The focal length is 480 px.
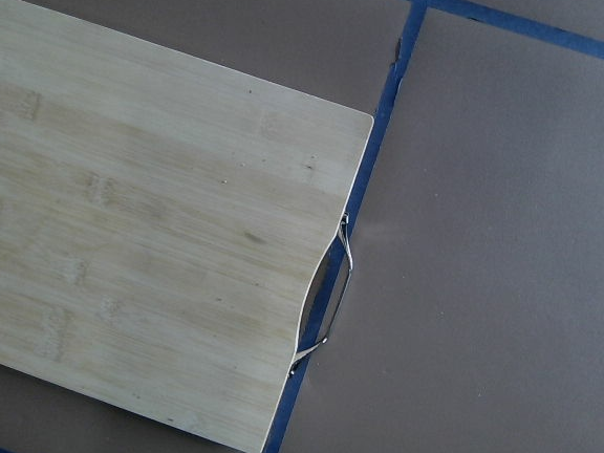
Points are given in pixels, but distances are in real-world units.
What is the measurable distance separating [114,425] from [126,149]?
0.638 ft

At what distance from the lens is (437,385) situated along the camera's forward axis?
0.331 meters

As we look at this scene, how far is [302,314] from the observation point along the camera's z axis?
13.07 inches

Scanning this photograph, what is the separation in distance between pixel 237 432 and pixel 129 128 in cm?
21.7

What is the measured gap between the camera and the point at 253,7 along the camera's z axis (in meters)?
0.322

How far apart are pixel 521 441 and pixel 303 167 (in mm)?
238

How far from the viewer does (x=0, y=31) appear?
1.056 feet

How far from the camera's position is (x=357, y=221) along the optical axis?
0.327 meters

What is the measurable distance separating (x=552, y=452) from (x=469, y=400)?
0.067m

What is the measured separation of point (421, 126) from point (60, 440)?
337mm

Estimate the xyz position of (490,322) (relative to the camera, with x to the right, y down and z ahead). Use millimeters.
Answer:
(127, 65, 326)

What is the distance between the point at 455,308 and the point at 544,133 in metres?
0.129

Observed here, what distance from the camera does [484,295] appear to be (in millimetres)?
325

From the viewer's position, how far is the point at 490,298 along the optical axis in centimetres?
32.5

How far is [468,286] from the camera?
0.325 m

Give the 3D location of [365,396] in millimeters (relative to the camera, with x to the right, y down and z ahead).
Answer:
(44, 118, 334)

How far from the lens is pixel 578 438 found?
0.327m

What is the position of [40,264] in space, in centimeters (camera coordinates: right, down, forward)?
(-17.8, 2.6, 33.0)
